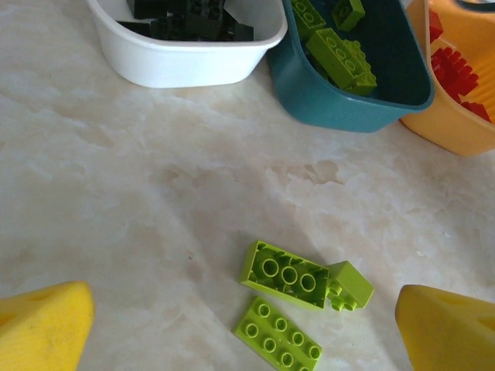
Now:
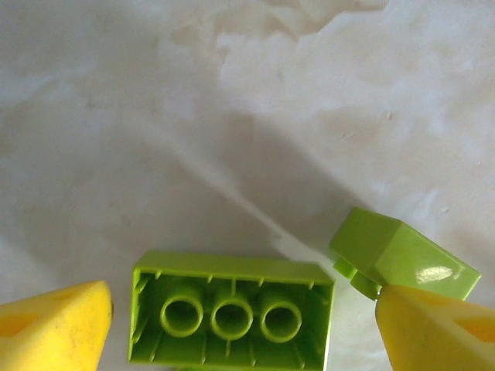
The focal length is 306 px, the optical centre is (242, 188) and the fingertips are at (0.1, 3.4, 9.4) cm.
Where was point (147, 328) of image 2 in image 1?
[255, 270]
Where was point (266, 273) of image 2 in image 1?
[305, 259]
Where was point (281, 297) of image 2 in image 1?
[308, 272]
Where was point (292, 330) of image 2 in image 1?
[311, 287]
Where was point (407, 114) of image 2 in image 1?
[352, 223]
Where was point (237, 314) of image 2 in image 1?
[291, 275]
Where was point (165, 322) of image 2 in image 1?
[263, 268]
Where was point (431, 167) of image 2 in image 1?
[360, 247]
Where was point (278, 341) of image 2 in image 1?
[306, 290]
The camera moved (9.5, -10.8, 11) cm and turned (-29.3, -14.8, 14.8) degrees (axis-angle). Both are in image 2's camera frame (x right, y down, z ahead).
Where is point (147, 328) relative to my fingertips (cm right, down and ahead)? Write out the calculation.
Match in image 1: (255, 270)
Lens distortion: small
Without the rotation = (255, 270) rotated by (29.3, 14.8, -14.8) degrees = (339, 93)
Shift in y = 93 - 328 = -235 px
Pixels from centre = 93 - 188 = -95 px
Depth = (focal length * move down - pixels from centre * move ahead) / shift = (306 * (-10.8) - (-95) * 11) / (-235) = (-3304.8 - (-1045)) / (-235) = -2259.8 / (-235) = 9.6 cm
Right of the camera = (x - centre x) * depth / focal length = (147 - 242) * 9.6 / 306 = -3.0 cm
Down from the camera = (y - centre y) * depth / focal length = (328 - 188) * 9.6 / 306 = 4.4 cm
From the fingertips = (right, down, depth) - fingertips = (-3.0, 4.4, 9.6) - (0.1, 3.4, 9.4) = (-3.1, 1.0, 0.2) cm
Is that point where the fingertips would close? maybe
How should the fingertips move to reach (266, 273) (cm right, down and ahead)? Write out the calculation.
Match in image 1: (305, 259)
Lens distortion: small
Without the rotation = (305, 259) rotated by (29.3, 14.8, -14.8) degrees = (395, 66)
Shift in y = 66 - 273 = -207 px
Pixels from centre = 66 - 188 = -122 px
Depth = (focal length * move down - pixels from centre * move ahead) / shift = (306 * (-10.8) - (-122) * 11) / (-207) = (-3304.8 - (-1342)) / (-207) = -1962.8 / (-207) = 9.5 cm
Right of the camera = (x - centre x) * depth / focal length = (266 - 242) * 9.5 / 306 = 0.7 cm
Down from the camera = (y - centre y) * depth / focal length = (273 - 188) * 9.5 / 306 = 2.6 cm
From the fingertips = (right, down, depth) - fingertips = (0.7, 2.6, 9.5) - (0.1, 3.4, 9.4) = (0.6, -0.8, 0.1) cm
Is that point where the fingertips would close? yes
